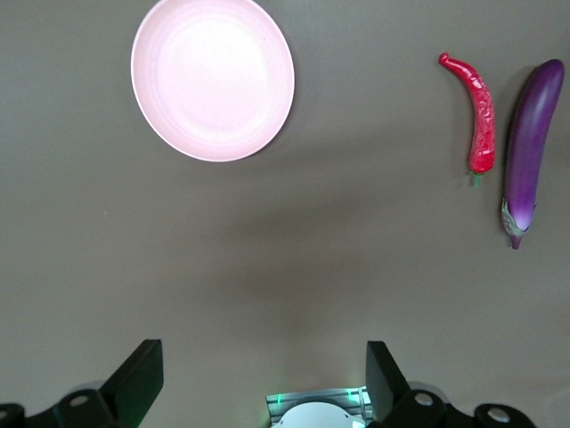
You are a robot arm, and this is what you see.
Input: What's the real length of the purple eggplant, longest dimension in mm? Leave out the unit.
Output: 223
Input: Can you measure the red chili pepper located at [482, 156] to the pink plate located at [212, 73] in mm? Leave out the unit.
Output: 361
